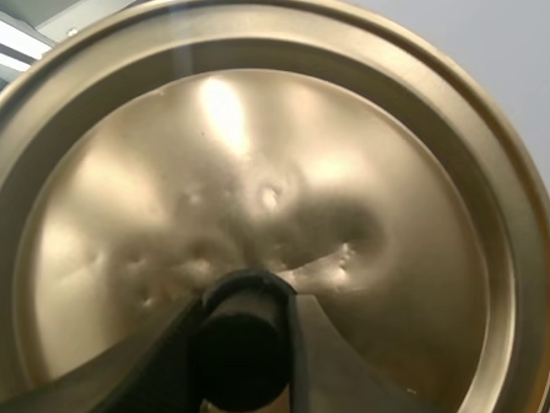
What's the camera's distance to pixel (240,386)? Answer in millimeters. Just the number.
116
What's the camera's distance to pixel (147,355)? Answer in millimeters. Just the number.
92
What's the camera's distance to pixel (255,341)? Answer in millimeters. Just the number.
113
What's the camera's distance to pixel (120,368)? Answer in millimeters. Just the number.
87
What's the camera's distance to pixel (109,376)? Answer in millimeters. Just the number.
83
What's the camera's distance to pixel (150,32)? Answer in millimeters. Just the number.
161
